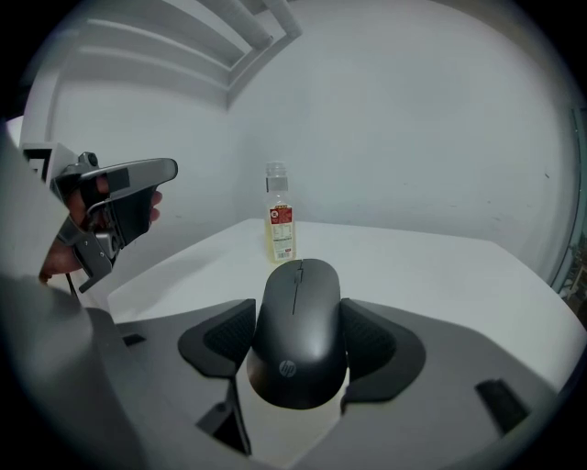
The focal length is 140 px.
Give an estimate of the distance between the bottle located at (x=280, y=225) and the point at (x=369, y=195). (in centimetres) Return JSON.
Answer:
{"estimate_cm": 51.6}
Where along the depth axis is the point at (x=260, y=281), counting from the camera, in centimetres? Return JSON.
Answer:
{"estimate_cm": 24.5}
